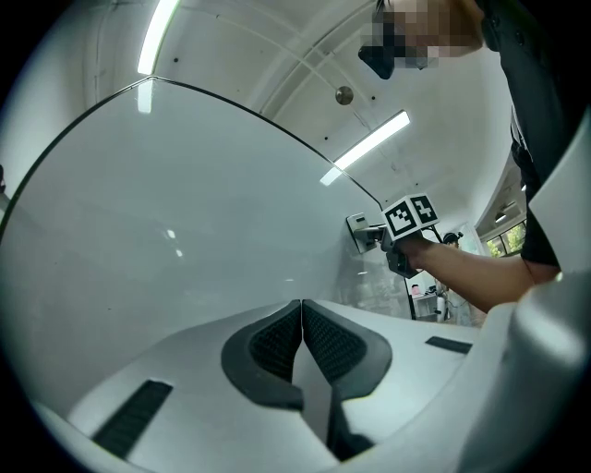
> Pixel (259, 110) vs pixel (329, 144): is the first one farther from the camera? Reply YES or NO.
NO
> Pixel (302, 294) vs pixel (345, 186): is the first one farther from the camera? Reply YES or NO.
NO
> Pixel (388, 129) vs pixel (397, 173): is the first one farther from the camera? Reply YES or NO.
NO
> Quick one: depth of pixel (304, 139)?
2.25 m
